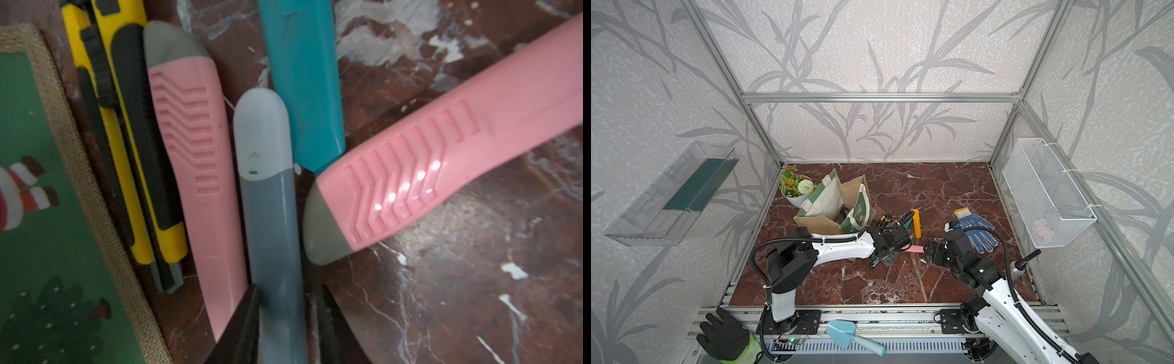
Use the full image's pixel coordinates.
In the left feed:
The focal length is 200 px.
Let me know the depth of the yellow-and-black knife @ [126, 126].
The camera is 10.2 centimetres from the yellow-and-black knife @ [126, 126].
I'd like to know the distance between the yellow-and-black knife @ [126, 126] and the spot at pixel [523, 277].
The distance is about 18.6 centimetres.
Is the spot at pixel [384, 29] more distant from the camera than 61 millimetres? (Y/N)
Y
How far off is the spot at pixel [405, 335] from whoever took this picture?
Somewhere near 9.6 centimetres.
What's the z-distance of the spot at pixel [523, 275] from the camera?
I'd say 8.1 centimetres.
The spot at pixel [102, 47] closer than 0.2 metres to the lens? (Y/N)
Y
